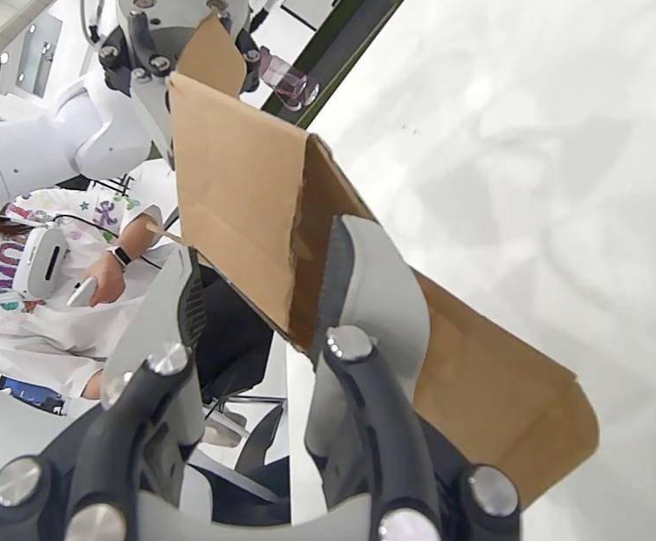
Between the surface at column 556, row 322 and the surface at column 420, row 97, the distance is 269 mm.
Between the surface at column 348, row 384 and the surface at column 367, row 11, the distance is 1096 mm.
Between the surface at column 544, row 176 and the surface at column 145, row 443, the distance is 305 mm.
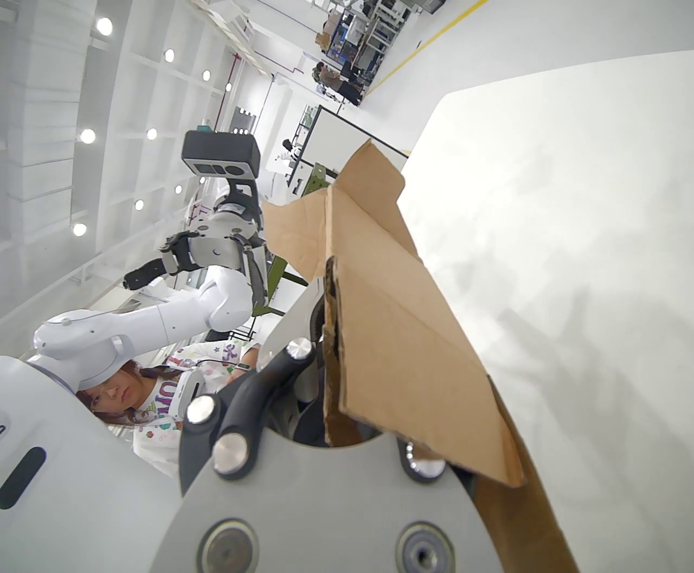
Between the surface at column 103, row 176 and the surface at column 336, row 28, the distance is 4440 mm.
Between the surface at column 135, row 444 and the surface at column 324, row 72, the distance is 5251 mm.
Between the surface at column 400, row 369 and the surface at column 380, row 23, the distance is 5143 mm.
